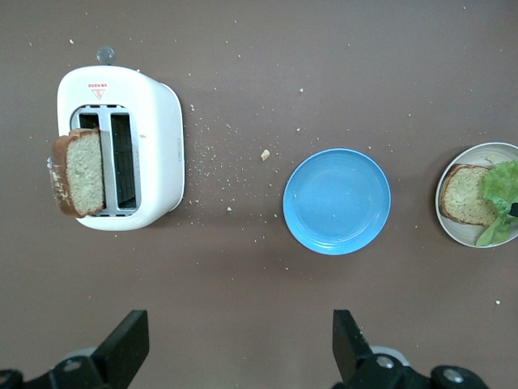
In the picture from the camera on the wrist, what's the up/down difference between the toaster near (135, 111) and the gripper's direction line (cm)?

15.3 up

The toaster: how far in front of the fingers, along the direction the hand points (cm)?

25.8

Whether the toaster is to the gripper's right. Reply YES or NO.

NO

